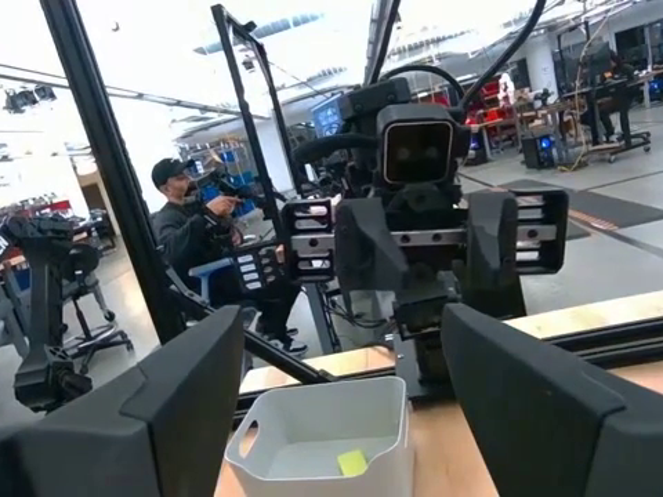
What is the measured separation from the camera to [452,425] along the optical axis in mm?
559

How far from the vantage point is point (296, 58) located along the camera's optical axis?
4.773 meters

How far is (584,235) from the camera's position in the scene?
3577 mm

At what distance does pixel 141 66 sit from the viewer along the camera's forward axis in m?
4.169

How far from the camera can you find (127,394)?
6.2 cm

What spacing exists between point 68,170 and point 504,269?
5.542m

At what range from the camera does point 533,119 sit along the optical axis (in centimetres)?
573.8

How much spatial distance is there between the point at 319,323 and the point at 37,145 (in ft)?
13.907

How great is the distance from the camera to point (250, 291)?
2.065 meters

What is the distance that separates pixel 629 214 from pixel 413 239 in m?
4.142

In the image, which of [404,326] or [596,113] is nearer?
[404,326]

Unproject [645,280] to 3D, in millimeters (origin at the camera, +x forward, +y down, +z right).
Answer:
(2637, 185, 1793)

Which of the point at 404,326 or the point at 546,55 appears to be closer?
the point at 404,326

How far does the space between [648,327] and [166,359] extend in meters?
0.714

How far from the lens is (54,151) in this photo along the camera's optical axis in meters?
4.699

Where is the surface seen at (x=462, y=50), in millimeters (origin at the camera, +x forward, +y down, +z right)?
(5048, -2224, 1455)

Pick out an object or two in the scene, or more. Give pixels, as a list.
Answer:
- seated person (188, 227)

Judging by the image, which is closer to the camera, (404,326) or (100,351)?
(404,326)
